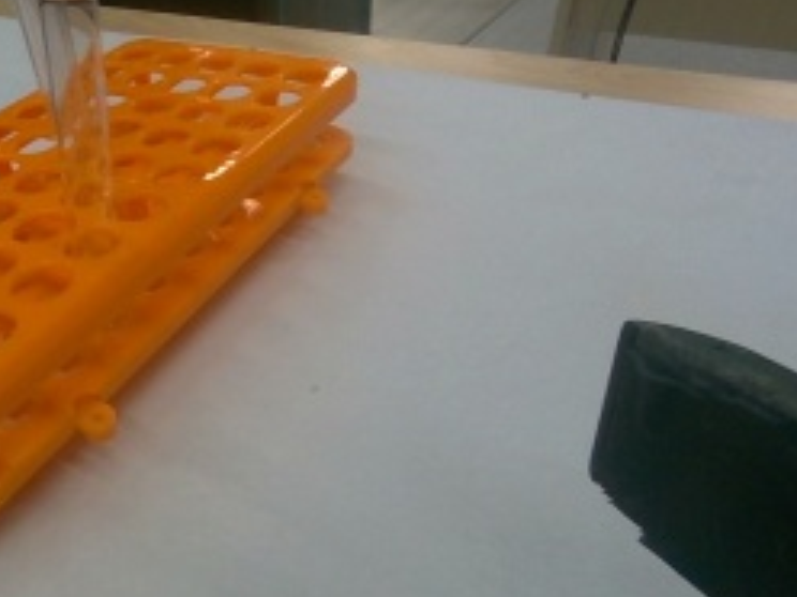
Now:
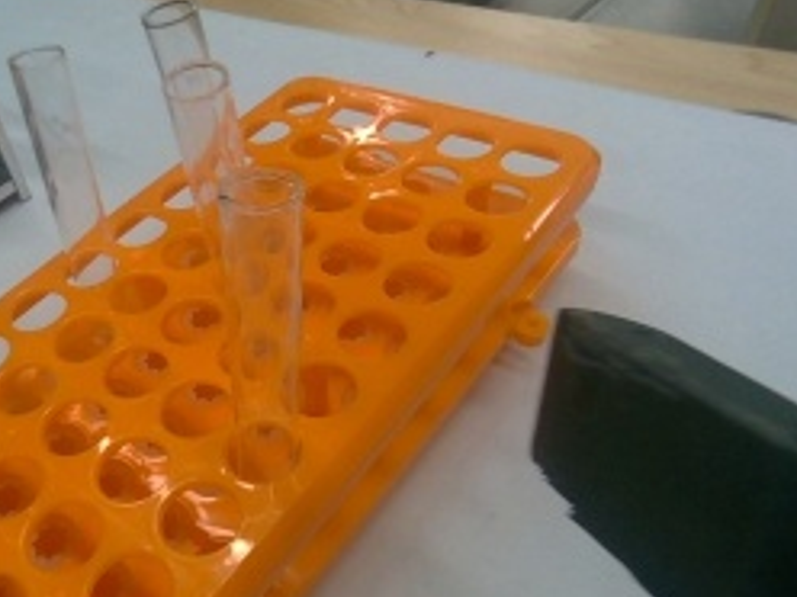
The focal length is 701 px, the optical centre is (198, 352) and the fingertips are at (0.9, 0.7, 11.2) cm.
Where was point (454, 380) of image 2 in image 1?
[250, 231]
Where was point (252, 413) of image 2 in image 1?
[84, 224]
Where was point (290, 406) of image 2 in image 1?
[114, 216]
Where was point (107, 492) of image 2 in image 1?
out of view
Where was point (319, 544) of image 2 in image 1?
[145, 327]
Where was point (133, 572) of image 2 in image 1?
out of view
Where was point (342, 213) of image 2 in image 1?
[162, 113]
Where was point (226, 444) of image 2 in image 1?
[64, 243]
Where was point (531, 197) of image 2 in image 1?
[305, 98]
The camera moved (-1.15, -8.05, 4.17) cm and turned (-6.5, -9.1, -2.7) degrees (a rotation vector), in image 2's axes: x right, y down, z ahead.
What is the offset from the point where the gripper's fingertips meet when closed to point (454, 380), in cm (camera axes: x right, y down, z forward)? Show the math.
Same point in image 1: (250, 231)
Lens distortion: small
With the camera's turn undone = (250, 231) rotated by (6.5, 9.1, 2.7) degrees = (375, 148)
Parallax in y = 148 - 380 = -232 px
Pixels from centre = 148 - 352 = -204 px
Depth = (focal length * move down - pixels from centre * move ahead) / parallax = (701 * (-8.05) - (-204) * 4.17) / (-232) = (-5643.05 - (-850.68)) / (-232) = -4792.37 / (-232) = 20.7 cm
Right of the camera = (x - centre x) * depth / focal length = (454 - 198) * 20.7 / 701 = 7.6 cm
Down from the camera = (y - centre y) * depth / focal length = (380 - 352) * 20.7 / 701 = 0.8 cm
From the fingertips = (right, down, depth) - fingertips = (7.6, 0.8, 20.7) - (0.9, 0.7, 11.2) = (6.7, 0.1, 9.5) cm
Between the fingers? no
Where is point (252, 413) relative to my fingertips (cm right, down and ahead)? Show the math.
Same point in image 1: (84, 224)
Lens distortion: small
With the camera's turn undone = (84, 224) rotated by (6.5, 9.1, 2.7) degrees = (203, 139)
Parallax in y = 139 - 413 = -274 px
Pixels from centre = 139 - 352 = -213 px
Depth = (focal length * move down - pixels from centre * move ahead) / parallax = (701 * (-8.05) - (-213) * 4.17) / (-274) = (-5643.05 - (-888.21)) / (-274) = -4754.84 / (-274) = 17.4 cm
Right of the camera = (x - centre x) * depth / focal length = (252 - 198) * 17.4 / 701 = 1.3 cm
Down from the camera = (y - centre y) * depth / focal length = (413 - 352) * 17.4 / 701 = 1.5 cm
From the fingertips = (right, down, depth) - fingertips = (1.3, 1.5, 17.4) - (0.9, 0.7, 11.2) = (0.4, 0.8, 6.2) cm
Between the fingers? no
